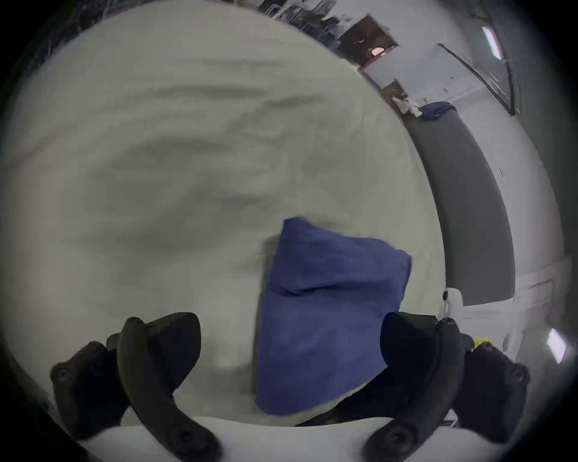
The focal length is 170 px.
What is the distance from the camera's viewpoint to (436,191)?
0.848 metres

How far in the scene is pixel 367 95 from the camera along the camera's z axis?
1.876 feet

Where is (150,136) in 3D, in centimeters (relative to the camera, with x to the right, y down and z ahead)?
(-15.5, -10.7, 13.0)

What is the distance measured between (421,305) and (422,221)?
325mm

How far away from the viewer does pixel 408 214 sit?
0.440 m

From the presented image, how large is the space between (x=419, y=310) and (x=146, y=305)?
651 millimetres

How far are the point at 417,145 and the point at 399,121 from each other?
0.239 metres

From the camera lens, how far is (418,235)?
1.537 ft

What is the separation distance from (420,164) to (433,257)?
0.761m

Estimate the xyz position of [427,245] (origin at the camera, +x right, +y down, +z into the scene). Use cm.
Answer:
(55.1, 5.7, 53.7)

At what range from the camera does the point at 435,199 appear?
0.854 m

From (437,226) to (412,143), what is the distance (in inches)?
28.09

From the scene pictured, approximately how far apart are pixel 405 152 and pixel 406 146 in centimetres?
17.2

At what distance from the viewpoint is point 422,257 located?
1.533 feet

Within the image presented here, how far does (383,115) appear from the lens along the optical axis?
62.8 cm

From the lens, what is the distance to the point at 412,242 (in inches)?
16.31

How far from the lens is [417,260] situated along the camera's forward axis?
1.391 feet

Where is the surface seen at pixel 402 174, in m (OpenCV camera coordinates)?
(0.402, -0.201, 0.500)
